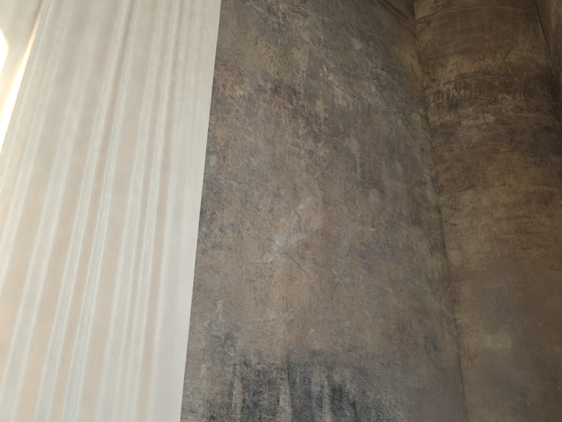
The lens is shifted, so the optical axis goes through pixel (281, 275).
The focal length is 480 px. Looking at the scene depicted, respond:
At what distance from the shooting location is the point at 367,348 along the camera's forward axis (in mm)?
5348

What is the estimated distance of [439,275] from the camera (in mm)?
6664

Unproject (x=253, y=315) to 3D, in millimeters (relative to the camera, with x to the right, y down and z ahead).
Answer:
(-262, 371, 4551)

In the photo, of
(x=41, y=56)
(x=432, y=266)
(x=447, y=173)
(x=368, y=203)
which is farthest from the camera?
(x=447, y=173)

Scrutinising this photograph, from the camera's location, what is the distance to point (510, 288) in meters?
6.43

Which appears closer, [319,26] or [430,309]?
[430,309]

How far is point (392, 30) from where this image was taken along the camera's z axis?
8.14m

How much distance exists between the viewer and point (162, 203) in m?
4.15

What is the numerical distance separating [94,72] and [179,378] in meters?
2.71

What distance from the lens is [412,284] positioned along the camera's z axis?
20.4 feet

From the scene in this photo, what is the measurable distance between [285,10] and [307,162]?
2322mm

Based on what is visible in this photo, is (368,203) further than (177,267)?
Yes

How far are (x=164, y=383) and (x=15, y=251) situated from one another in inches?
55.3

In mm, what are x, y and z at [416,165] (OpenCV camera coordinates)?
(2034, -1655, 7223)

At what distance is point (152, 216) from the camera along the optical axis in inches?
160

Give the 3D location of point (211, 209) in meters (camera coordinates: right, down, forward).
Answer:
(-0.67, -0.65, 4.65)

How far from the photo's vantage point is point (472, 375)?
20.3 ft

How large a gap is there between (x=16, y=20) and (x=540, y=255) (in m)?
6.52

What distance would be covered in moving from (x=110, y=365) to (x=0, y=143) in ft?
5.74

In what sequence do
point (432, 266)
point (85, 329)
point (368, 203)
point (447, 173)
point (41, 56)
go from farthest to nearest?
point (447, 173) > point (432, 266) > point (368, 203) > point (41, 56) > point (85, 329)

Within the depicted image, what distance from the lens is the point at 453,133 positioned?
25.0 ft

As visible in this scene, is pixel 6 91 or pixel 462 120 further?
pixel 462 120

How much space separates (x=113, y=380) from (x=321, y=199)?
3243mm
